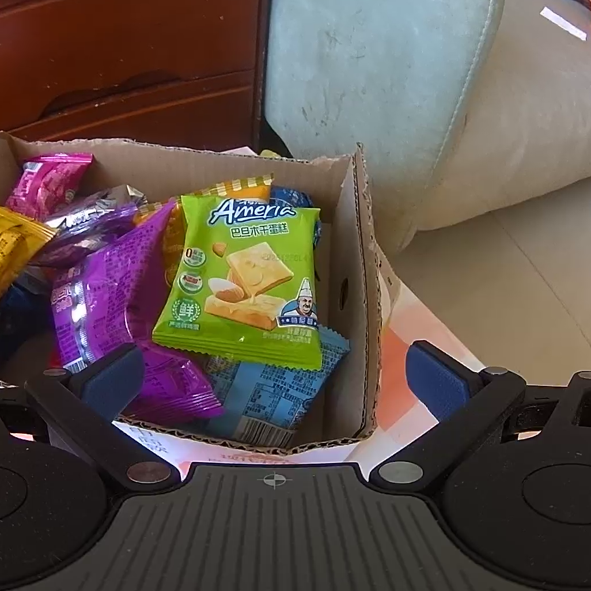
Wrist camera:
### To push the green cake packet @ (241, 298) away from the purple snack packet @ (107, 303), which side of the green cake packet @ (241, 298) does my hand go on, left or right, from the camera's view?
left

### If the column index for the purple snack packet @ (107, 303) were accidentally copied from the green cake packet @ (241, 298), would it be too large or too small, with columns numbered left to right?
too large

